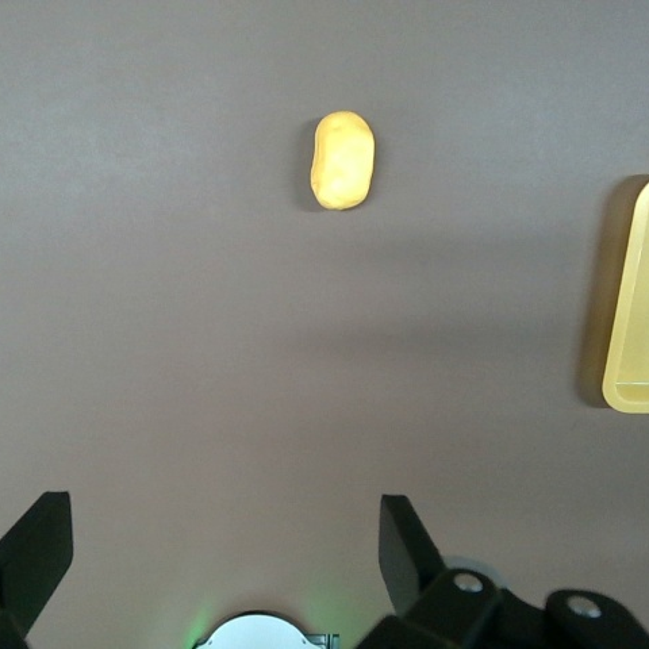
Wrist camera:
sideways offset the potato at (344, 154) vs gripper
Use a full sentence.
Centering the tool tip on the potato at (344, 154) calls for a sideways translation of 8.8 centimetres right.

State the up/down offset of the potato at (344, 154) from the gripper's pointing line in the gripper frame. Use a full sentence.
Viewed through the wrist-mounted camera, the potato at (344, 154) is displaced vertically from the gripper's boresight by 19.6 centimetres up.

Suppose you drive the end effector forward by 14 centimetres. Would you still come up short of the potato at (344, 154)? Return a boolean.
true

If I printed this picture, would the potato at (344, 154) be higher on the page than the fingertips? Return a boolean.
True.

